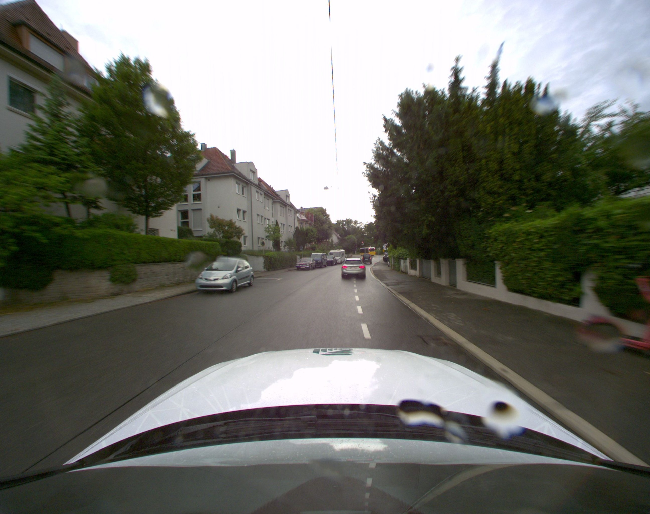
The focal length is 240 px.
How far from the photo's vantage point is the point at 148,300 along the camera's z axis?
8569 mm

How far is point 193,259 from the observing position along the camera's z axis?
46.0 ft

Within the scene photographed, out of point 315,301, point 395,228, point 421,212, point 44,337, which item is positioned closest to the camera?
point 44,337

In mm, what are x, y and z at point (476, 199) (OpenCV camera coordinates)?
(4564, -1706, 7576)

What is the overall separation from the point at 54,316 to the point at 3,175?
5130 mm

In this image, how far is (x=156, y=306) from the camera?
305 inches

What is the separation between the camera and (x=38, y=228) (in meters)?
8.31

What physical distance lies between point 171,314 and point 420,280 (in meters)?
12.3

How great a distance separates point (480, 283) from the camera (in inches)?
337

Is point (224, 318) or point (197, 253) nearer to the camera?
point (224, 318)

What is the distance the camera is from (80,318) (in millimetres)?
6115

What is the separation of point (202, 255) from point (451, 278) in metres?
13.7

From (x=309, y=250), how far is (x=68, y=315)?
41795 millimetres

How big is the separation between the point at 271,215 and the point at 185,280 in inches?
917

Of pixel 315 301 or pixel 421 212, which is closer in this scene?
pixel 315 301

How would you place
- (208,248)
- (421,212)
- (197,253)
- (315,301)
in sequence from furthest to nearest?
(208,248) → (197,253) → (421,212) → (315,301)

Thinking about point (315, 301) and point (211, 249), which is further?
point (211, 249)

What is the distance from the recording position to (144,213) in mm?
12412

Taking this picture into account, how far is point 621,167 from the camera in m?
7.54

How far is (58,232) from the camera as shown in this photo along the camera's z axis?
875 cm

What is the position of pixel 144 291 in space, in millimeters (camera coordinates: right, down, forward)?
(-7699, 1490, 10139)

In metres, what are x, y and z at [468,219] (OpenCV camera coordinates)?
(4.80, -1.23, 8.37)

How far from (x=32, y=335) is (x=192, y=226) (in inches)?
899
